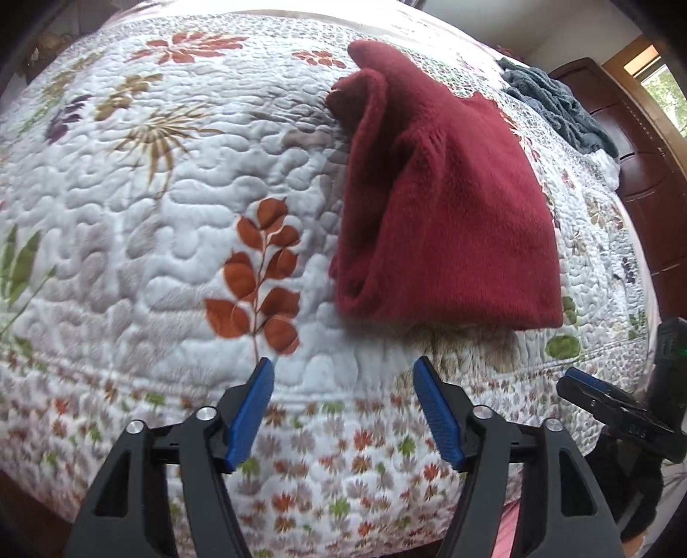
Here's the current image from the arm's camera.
- lens-to-surface at [229, 227] distance: 141 mm
- real distance the surface at [538, 197] to the surface at [262, 83]: 295 mm
- the surface at [288, 380] or the surface at [538, 197] farther away: the surface at [538, 197]
